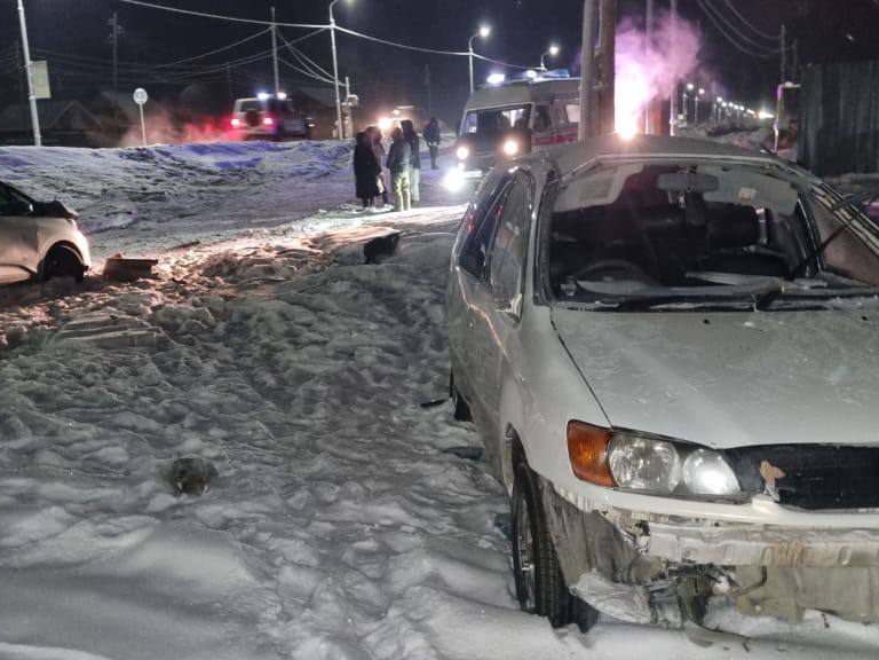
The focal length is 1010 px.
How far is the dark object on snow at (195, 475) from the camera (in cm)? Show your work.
Endpoints: (167, 475), (218, 475)
Real size ≈ 26.2 cm
Size in pixels = 218 − 167 = 51 px
Depth = focal length × real size ÷ size in pixels = 1010 × 26.2 ÷ 51 = 518.9 cm
